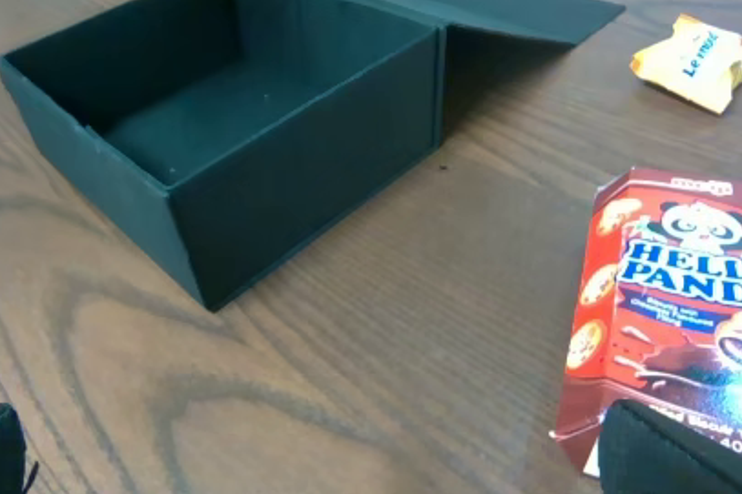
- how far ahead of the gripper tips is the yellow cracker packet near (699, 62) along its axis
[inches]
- 12.1 inches.
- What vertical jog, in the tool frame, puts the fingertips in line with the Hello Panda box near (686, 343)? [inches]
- Down by 2.0 inches.
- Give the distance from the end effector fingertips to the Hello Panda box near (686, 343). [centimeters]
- 17.6 centimeters.
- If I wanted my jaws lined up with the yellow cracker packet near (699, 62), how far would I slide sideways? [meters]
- Right by 0.246 meters.
